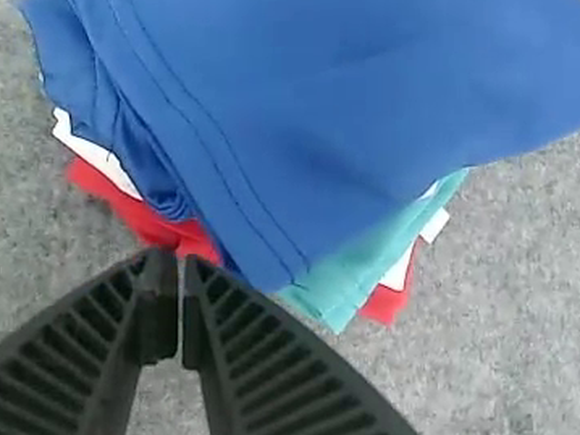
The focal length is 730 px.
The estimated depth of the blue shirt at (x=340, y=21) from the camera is 0.238 meters.
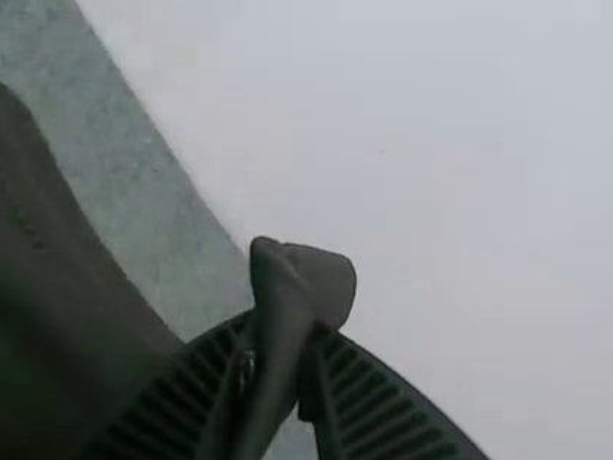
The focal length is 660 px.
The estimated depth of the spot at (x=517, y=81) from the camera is 0.383 meters.
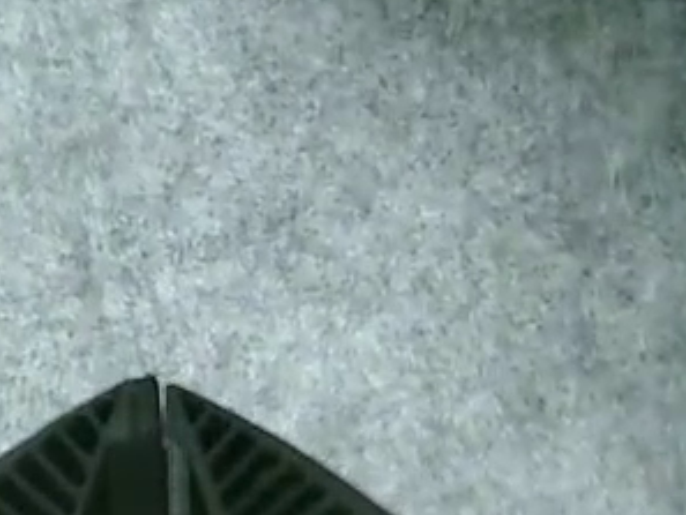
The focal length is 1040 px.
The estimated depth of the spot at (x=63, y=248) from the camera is 0.220 meters.
